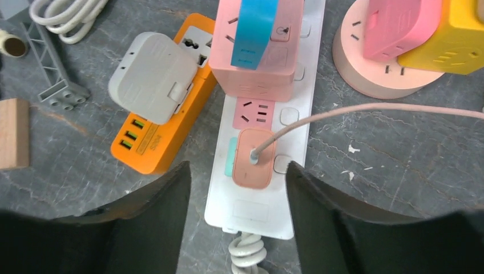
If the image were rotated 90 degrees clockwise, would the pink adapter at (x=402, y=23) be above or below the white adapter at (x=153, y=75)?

Below.

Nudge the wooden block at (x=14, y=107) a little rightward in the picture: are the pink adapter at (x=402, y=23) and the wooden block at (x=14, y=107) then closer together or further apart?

Closer together.

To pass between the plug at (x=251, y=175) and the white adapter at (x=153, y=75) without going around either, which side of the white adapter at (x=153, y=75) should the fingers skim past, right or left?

Right.

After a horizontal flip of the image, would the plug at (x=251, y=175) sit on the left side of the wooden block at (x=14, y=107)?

Yes.

